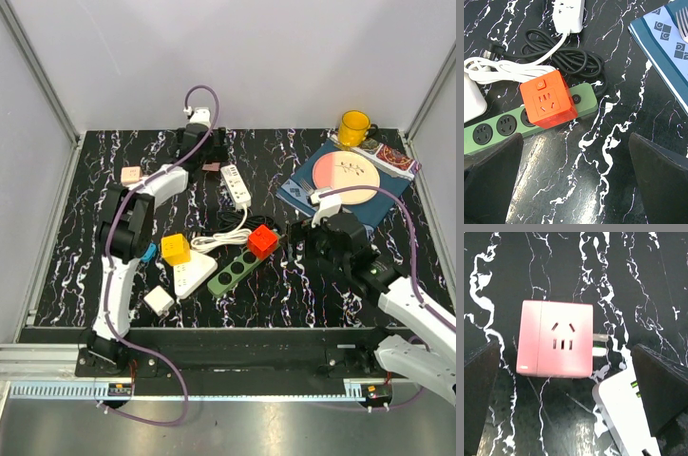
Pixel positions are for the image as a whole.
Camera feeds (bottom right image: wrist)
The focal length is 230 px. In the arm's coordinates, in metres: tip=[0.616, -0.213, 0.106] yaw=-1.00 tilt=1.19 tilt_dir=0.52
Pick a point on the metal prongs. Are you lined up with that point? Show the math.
Metal prongs: at (598, 352)
Spot straight below the gripper: (562, 357)
Offset right in the picture ≈ 0.034 m
Offset up in the picture ≈ 0.009 m
Picture right, in the arm's axes = (cos(yaw), sin(yaw)) = (cos(-1.00), sin(-1.00)) = (0.540, -0.841)
Picture up, in the arm's axes = (-sin(yaw), cos(yaw)) = (0.841, 0.540)
Move = offset right * picture right + offset up * picture up = 0.034 * (0.540, -0.841) + 0.009 * (0.841, 0.540) = (0.026, -0.024) m
Goal = tip + move = (0.616, -0.213) + (0.026, -0.024) = (0.642, -0.237) m
Distance to move = sqrt(0.026^2 + (-0.024)^2) = 0.035 m
Lined up (within 0.02 m)? 0.035 >= 0.02, so no
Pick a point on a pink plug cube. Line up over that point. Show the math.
Pink plug cube: at (555, 337)
Spot straight below the gripper: (562, 357)
Offset right in the picture ≈ -0.007 m
Offset up in the picture ≈ 0.015 m
Picture right, in the arm's axes = (cos(yaw), sin(yaw)) = (cos(-1.00), sin(-1.00)) = (0.540, -0.841)
Picture up, in the arm's axes = (-sin(yaw), cos(yaw)) = (0.841, 0.540)
Move = offset right * picture right + offset up * picture up = -0.007 * (0.540, -0.841) + 0.015 * (0.841, 0.540) = (0.009, 0.014) m
Goal = tip + move = (0.616, -0.213) + (0.009, 0.014) = (0.625, -0.199) m
Distance to move = sqrt(0.009^2 + 0.014^2) = 0.017 m
Lined up to begin with (within 0.02 m)? 0.017 < 0.02, so yes
